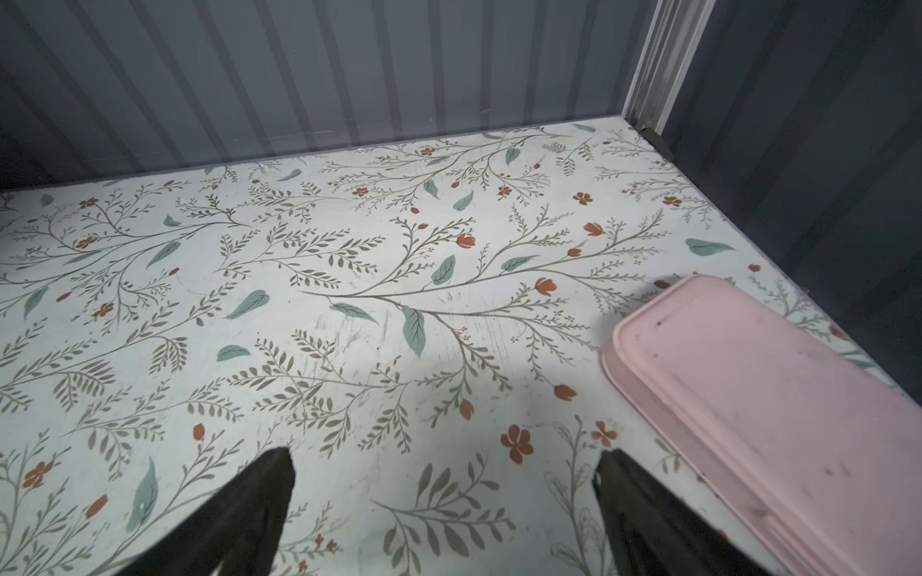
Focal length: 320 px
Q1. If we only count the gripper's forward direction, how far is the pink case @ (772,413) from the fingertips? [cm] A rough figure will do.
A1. About 4 centimetres.

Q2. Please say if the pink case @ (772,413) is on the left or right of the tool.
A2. Right.

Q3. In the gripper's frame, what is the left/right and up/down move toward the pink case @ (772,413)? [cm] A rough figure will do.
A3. Right by 15 centimetres; down by 3 centimetres.

